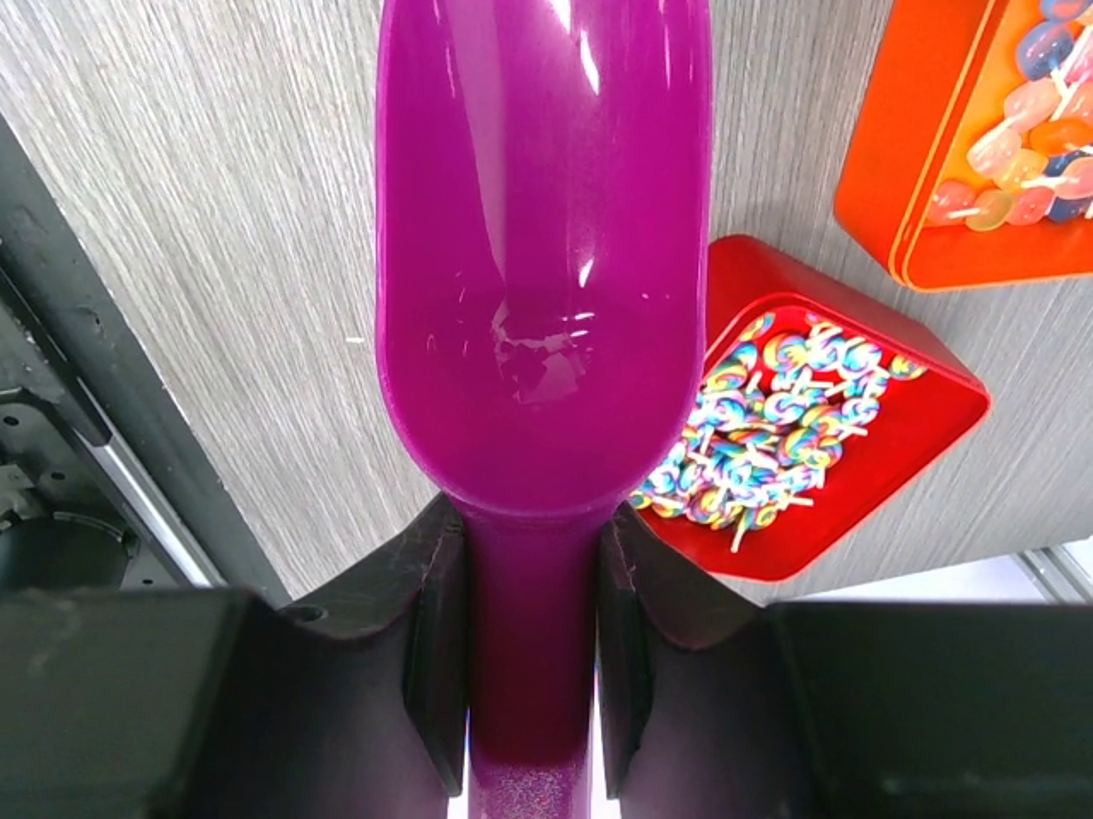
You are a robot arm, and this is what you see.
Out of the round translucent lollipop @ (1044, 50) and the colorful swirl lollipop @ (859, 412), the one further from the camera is the colorful swirl lollipop.
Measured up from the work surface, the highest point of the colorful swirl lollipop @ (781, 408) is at 1.5 centimetres.
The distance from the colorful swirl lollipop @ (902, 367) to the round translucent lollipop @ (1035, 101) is 15.4 centimetres.
